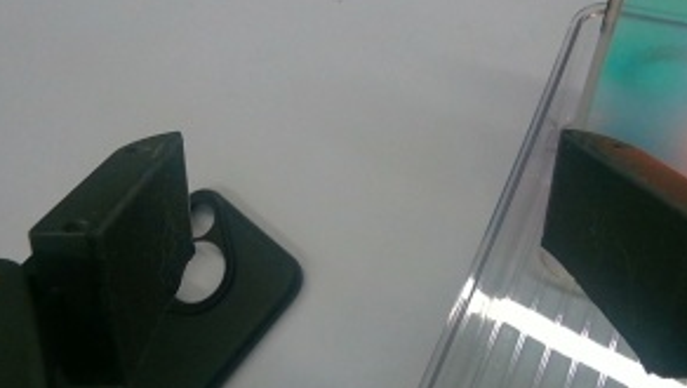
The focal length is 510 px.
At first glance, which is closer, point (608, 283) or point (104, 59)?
point (608, 283)

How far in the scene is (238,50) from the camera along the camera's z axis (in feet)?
0.984

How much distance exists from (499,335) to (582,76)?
0.414ft

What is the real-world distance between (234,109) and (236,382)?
14.3cm

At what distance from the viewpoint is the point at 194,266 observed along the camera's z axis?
0.249m

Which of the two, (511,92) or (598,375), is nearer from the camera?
(598,375)

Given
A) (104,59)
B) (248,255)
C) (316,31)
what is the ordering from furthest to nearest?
1. (104,59)
2. (316,31)
3. (248,255)

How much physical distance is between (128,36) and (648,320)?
13.18 inches

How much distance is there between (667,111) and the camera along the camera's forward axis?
0.172 metres

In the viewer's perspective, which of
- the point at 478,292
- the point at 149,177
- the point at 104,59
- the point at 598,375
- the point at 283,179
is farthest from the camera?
the point at 104,59

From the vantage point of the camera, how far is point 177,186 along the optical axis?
94 millimetres

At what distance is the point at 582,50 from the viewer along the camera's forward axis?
24.4 centimetres

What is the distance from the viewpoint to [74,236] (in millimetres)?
66

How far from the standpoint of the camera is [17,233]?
0.283 metres

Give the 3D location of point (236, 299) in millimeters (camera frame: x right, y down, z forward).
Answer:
(-47, 47, 227)

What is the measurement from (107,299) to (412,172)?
0.606 feet

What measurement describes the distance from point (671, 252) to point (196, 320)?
195mm

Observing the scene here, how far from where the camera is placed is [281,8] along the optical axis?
30.6 centimetres

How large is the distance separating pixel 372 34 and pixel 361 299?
146 mm

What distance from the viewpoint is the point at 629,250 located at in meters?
0.083

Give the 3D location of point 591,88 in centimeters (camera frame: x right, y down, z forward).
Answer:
(8.9, -3.8, 18.3)

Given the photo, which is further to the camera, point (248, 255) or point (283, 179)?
point (283, 179)

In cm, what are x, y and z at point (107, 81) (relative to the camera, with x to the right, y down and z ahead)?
(-14.9, -7.1, 31.6)
